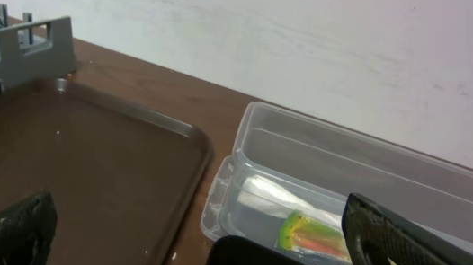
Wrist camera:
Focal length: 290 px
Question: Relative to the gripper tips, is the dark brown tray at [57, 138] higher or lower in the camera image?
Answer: higher

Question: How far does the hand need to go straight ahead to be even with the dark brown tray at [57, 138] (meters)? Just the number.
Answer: 0.24

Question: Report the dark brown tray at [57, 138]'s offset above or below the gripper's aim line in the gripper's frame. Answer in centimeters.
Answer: 11 down

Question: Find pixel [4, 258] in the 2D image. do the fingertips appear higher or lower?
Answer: higher

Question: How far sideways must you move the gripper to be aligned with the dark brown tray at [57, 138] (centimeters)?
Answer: 17 left

